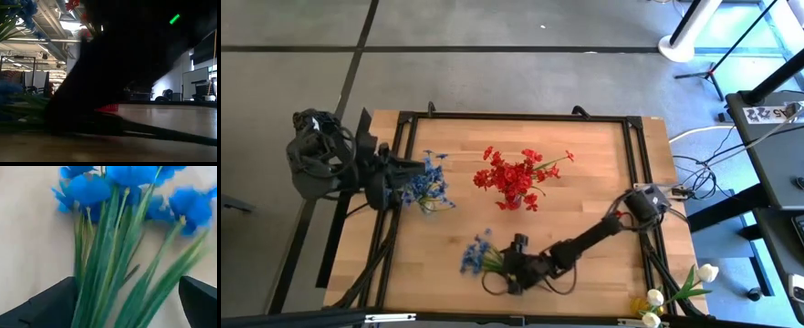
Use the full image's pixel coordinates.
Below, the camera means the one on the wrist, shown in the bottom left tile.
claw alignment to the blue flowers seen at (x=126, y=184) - right: 0.3 cm, then up: 5.5 cm
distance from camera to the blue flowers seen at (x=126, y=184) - 13.2 cm
